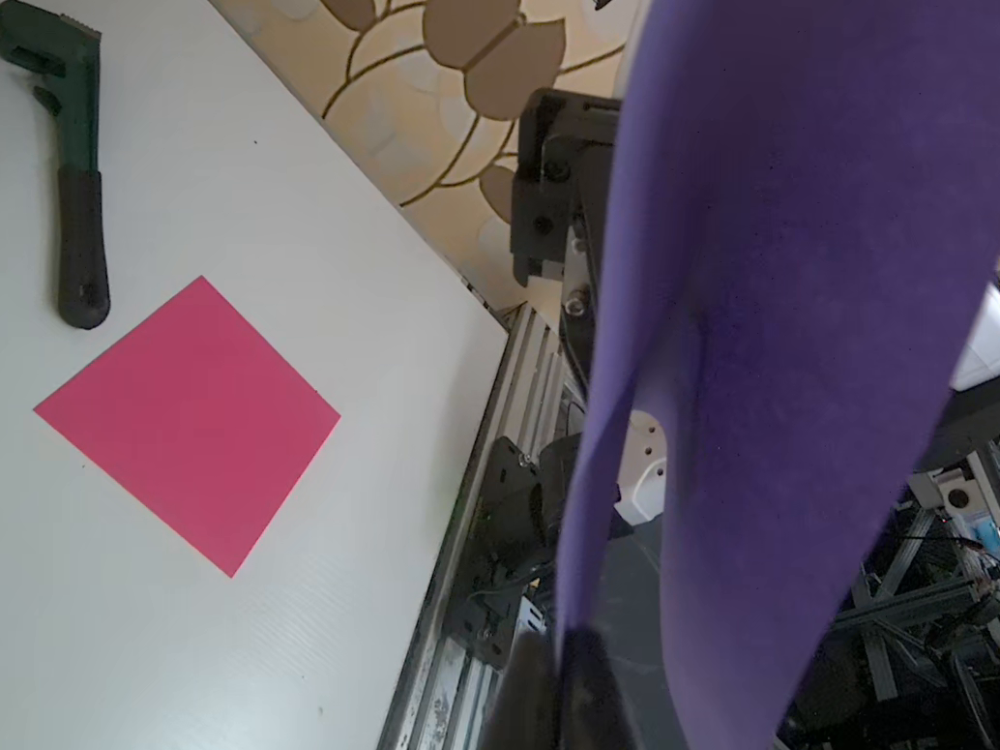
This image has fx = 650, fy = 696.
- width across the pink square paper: 145mm
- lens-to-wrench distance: 429mm
